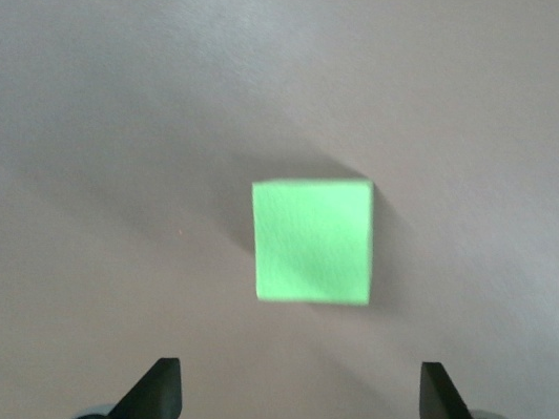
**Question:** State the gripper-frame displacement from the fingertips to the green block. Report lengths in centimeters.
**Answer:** Travel 0.4 cm right, 6.0 cm up and 4.6 cm forward.

